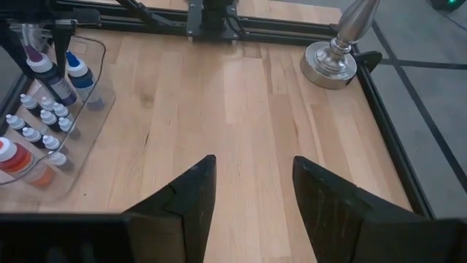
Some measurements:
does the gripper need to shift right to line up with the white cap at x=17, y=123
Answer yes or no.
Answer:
no
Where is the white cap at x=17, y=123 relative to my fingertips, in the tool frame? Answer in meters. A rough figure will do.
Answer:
left 0.34 m, down 0.06 m, forward 0.24 m
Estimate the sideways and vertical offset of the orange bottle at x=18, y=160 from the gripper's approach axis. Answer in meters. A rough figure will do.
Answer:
left 0.28 m, down 0.08 m
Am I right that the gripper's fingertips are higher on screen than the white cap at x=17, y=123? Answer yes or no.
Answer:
no
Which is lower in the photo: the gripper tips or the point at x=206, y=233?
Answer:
the point at x=206, y=233
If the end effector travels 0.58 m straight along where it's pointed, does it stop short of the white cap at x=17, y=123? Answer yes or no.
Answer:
no
